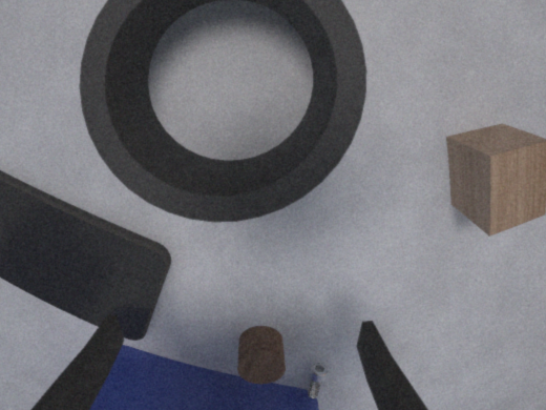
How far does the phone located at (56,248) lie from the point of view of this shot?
Roughly 162 millimeters.

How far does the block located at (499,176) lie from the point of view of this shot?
Roughly 123 millimeters.

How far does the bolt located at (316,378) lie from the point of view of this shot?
Roughly 204 millimeters.

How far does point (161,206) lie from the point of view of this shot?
Roughly 114 millimeters.

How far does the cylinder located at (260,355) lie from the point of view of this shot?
Roughly 176 millimeters.

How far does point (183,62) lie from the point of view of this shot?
Roughly 139 millimeters.

